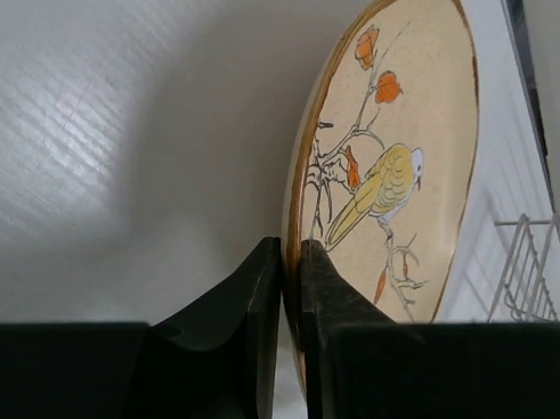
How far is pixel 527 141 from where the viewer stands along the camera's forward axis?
16.29 inches

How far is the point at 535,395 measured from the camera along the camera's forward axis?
0.030m

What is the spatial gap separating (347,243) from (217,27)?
0.101m

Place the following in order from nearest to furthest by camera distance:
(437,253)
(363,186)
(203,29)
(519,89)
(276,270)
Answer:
(276,270)
(203,29)
(363,186)
(437,253)
(519,89)

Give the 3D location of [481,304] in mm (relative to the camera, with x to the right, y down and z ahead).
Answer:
(176, 83, 381)

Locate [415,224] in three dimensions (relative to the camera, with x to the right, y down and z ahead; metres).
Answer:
(0.075, 0.009, 0.244)

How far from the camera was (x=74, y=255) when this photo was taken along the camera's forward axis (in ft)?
0.426

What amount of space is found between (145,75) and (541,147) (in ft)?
1.500

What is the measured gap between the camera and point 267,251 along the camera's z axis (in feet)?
0.422

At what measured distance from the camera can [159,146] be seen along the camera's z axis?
0.468ft

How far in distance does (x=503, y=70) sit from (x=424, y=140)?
16.8 cm

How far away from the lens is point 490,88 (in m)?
0.329

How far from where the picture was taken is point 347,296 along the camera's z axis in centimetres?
9.3

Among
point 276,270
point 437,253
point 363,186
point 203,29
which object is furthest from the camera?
point 437,253

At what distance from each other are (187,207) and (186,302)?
1.33 inches

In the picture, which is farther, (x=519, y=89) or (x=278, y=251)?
(x=519, y=89)

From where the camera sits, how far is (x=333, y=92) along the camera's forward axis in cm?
16.4

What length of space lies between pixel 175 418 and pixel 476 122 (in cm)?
26.0

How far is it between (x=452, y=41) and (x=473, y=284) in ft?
0.709

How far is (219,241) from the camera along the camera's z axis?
0.166 metres

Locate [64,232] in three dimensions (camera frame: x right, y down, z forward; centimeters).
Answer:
(-5.9, 0.6, 12.7)

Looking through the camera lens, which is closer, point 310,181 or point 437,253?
point 310,181

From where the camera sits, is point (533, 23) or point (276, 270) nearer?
point (276, 270)
